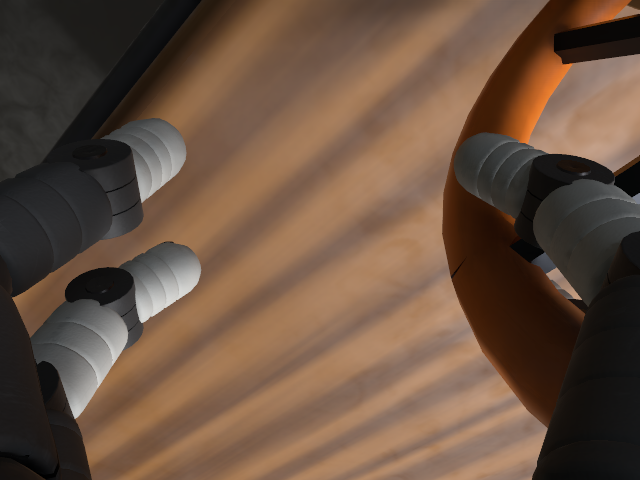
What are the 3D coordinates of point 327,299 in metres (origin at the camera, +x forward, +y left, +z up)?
(0.307, -0.005, -0.037)

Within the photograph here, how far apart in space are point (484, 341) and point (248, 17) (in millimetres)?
172

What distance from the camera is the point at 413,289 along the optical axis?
0.991 feet

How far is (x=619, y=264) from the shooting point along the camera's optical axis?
0.077m

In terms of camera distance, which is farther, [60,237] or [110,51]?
[110,51]

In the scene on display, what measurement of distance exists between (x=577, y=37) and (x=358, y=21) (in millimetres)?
91

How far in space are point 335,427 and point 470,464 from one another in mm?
123

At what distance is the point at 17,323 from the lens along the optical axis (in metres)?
0.066

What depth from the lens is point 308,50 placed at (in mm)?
222

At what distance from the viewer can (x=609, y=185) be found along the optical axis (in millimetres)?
98

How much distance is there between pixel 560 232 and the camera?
9.3 centimetres

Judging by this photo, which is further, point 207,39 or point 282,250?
point 282,250

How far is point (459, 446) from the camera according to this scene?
39.7 cm

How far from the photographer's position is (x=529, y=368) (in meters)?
0.095

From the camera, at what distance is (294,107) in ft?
0.778

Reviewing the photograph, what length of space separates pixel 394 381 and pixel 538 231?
271 millimetres

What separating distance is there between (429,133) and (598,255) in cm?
17.0

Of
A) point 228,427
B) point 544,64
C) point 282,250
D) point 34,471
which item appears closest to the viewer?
point 34,471

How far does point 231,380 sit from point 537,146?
0.248 metres

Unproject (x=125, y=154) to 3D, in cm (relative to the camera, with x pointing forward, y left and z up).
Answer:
(10.1, 4.0, 1.7)

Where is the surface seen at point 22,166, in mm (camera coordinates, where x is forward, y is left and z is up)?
(1193, 714, 176)

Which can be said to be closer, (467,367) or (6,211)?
(6,211)

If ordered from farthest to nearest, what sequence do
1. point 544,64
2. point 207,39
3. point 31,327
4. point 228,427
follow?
1. point 228,427
2. point 31,327
3. point 207,39
4. point 544,64
